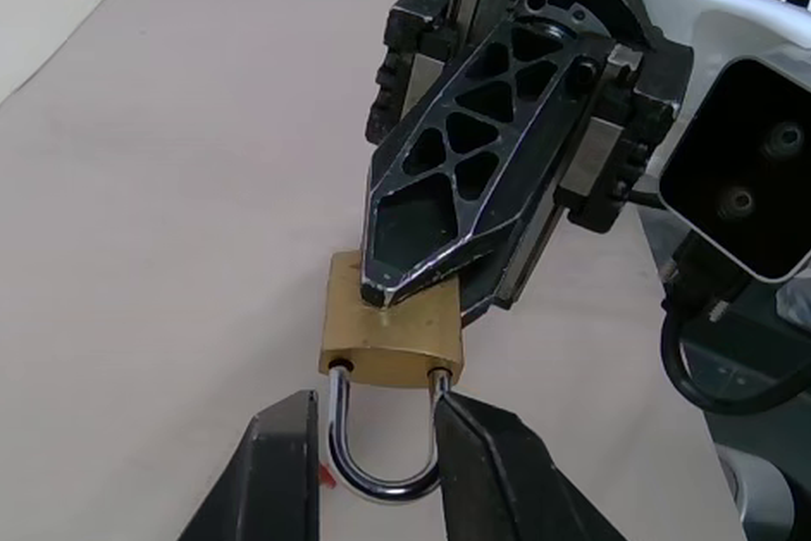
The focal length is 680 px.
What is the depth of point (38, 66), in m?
0.410
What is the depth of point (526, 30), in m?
0.130
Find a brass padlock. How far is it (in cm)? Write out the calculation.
Position in the image: (396, 345)
Endpoints: (326, 314), (460, 328)
Size in the image = √((460 - 326)² + (328 - 314)²) = 135 px
True size ≈ 2.2 cm
Depth = focal length · true size / size in the image = 680 · 2.2 / 135 = 11.1 cm
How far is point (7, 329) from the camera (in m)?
0.269
